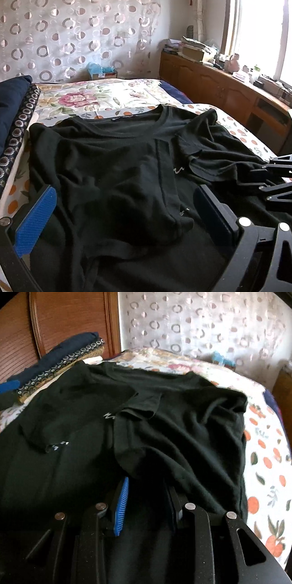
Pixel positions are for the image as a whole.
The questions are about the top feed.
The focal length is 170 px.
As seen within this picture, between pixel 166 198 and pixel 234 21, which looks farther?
pixel 234 21

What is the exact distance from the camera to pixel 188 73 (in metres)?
1.75

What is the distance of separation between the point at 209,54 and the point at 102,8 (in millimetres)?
1298

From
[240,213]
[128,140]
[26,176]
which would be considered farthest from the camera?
[128,140]

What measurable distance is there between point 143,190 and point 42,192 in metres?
0.12

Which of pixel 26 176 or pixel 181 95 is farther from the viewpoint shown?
pixel 181 95

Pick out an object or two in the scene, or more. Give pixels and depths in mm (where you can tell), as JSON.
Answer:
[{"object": "black T-shirt", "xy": [118, 156], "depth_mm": 238}, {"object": "orange-print sheet", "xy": [244, 138], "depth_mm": 360}, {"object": "window", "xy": [276, 28]}, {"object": "wooden cabinet", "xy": [220, 88], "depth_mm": 1430}, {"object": "curtain", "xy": [64, 28], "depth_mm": 1301}, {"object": "bed", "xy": [101, 95], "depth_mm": 1078}]

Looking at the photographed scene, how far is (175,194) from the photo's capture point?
208 mm

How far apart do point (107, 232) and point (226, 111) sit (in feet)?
5.15

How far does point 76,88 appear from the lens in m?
1.14

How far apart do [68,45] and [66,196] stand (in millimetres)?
1907

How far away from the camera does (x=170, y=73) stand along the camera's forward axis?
1996 mm

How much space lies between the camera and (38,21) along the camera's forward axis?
1.09 metres

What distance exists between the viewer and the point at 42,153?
19.4 cm

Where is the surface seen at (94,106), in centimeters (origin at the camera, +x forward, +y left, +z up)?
(93.0, 30.4, 23.4)

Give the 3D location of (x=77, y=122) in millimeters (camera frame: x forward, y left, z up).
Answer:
(280, 125, 43)

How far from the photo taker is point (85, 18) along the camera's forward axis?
134.3cm

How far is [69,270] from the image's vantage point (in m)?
0.10
